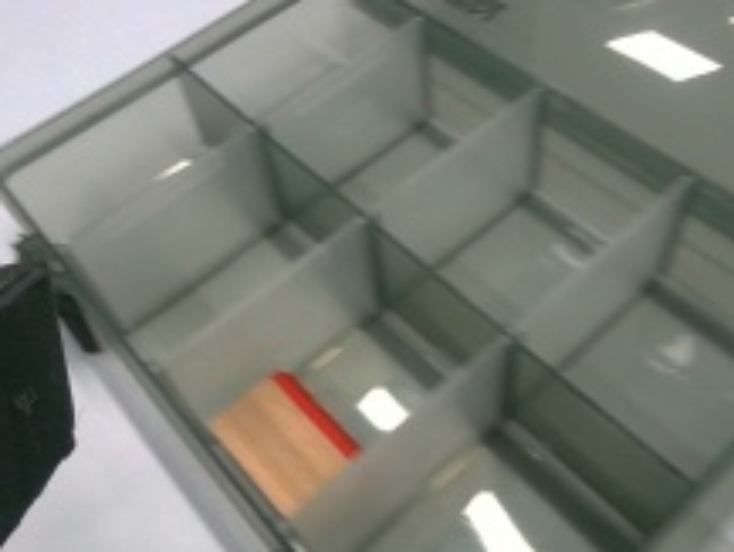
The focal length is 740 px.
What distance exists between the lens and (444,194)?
0.201 m

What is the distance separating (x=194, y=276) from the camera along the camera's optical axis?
22.5 cm

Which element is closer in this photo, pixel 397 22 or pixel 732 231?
pixel 732 231

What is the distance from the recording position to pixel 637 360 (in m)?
0.196

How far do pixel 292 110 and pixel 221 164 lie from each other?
2.6 centimetres

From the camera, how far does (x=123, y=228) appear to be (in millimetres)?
198

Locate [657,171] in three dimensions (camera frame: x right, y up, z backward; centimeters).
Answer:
(7.4, 2.7, -18.7)

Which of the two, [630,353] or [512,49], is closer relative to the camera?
[630,353]

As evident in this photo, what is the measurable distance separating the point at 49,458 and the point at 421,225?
0.455 ft

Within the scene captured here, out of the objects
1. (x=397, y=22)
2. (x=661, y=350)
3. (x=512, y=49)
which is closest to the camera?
(x=661, y=350)

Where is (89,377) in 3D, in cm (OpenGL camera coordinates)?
(-8.0, -3.0, -21.4)

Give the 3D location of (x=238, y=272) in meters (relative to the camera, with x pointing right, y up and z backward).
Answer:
(-0.040, 0.001, -0.230)

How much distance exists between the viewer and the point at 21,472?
7.1cm

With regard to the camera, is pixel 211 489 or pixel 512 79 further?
pixel 512 79

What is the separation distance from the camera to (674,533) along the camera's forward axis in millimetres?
132

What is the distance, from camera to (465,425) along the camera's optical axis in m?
0.172

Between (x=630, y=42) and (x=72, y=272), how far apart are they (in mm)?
209

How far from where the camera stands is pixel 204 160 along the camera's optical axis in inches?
7.96

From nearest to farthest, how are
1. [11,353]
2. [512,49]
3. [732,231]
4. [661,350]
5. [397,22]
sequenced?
[11,353]
[732,231]
[661,350]
[397,22]
[512,49]

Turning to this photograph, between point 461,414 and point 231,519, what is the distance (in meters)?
0.066

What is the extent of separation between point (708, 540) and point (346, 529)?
7.4 centimetres

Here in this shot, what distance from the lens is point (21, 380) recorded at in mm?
70

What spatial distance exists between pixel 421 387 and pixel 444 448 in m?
0.028
